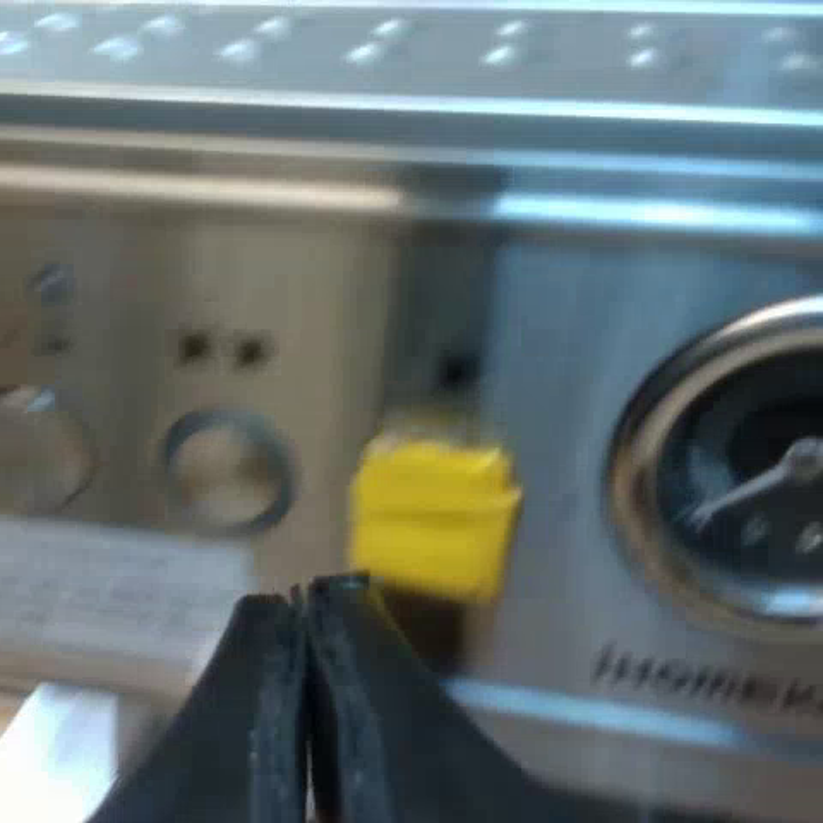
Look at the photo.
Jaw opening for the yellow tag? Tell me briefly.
2.2 centimetres wide.
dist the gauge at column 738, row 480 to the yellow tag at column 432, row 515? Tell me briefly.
3.9 centimetres or so.
